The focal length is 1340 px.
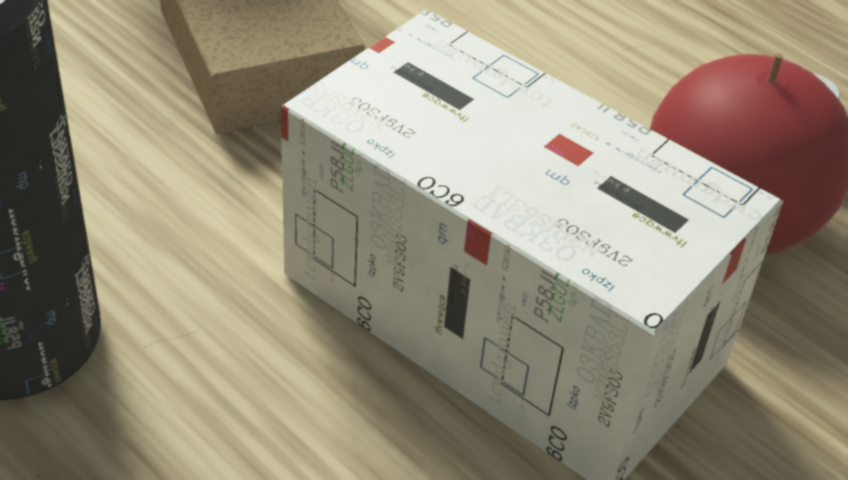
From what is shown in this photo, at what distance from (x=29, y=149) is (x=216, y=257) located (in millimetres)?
114

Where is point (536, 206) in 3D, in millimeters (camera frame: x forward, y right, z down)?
(365, 31, -9)

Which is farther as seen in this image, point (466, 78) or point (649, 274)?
point (466, 78)

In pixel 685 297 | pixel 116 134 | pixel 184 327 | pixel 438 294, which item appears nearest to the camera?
pixel 685 297

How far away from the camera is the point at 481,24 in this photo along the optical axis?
1.781 ft

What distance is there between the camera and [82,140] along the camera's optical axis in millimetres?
480

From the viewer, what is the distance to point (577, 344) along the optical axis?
1.174 ft

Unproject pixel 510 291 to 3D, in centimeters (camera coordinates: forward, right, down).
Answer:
(36.5, 2.3, 1.4)

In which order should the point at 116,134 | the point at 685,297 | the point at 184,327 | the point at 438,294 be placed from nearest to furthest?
1. the point at 685,297
2. the point at 438,294
3. the point at 184,327
4. the point at 116,134

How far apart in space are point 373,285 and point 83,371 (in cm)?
9.2

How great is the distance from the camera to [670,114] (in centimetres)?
43.4

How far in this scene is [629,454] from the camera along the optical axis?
1.244ft

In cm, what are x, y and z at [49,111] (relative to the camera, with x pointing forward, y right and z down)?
(34.0, -9.5, -3.2)

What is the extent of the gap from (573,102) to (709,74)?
0.061 metres

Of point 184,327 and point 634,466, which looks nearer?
point 634,466

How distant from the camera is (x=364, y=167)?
37.8 centimetres

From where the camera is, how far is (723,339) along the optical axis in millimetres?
402

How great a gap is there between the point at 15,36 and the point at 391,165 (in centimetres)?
10.8

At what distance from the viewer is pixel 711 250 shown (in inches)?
14.05

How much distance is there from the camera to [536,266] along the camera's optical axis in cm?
35.1

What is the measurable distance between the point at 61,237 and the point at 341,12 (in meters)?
0.169

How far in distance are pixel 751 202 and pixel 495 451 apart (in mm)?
103
